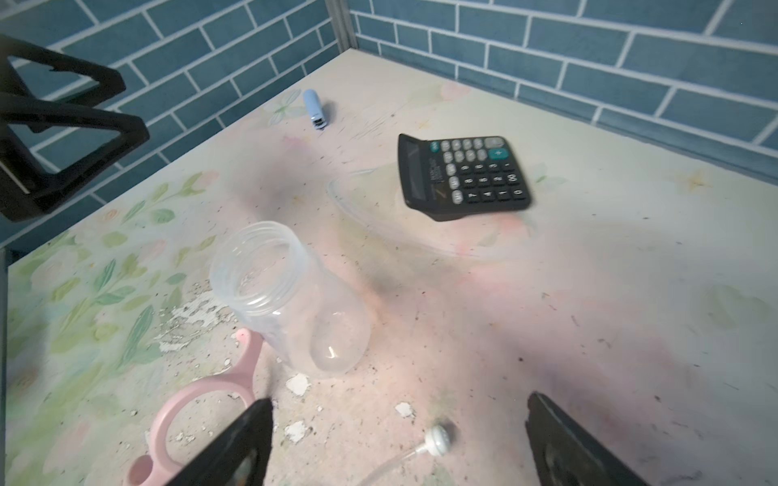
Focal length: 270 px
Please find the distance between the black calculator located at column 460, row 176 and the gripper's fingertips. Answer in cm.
27.9 cm
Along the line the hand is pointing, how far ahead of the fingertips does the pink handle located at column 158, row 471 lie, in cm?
4.6 cm
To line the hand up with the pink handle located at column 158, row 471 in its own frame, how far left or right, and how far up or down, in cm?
17.1 cm left; 13.2 cm down
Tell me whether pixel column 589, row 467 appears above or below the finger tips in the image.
below
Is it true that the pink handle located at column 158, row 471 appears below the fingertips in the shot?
yes
